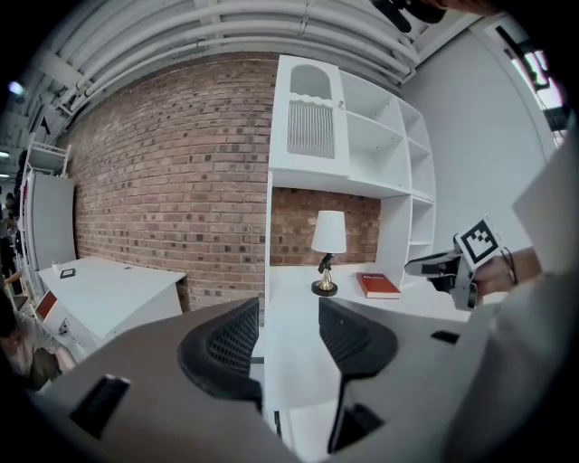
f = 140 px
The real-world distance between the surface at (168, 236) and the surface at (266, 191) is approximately 0.674 m.
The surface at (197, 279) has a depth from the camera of 0.742 m.
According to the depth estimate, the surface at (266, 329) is 0.369 m from the camera.
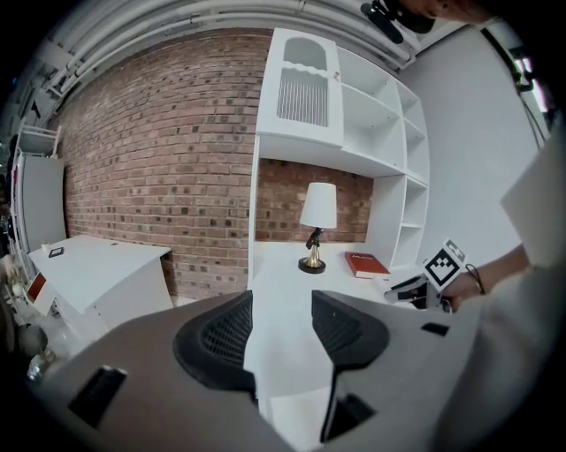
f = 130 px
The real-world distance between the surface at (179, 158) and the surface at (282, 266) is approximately 0.805 m.
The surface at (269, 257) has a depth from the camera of 0.674 m.
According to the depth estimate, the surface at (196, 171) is 0.633 m from the camera.
